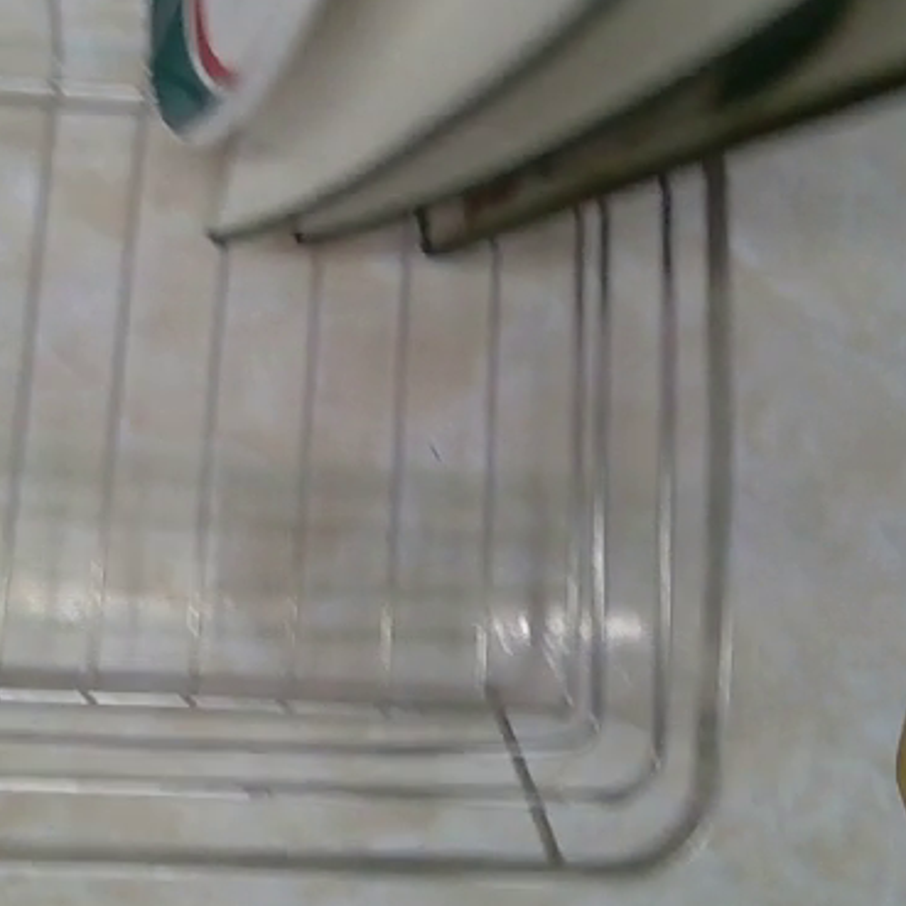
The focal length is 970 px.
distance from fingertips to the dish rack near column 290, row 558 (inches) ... 9
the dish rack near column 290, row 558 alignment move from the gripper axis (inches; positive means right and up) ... [-2, -5]
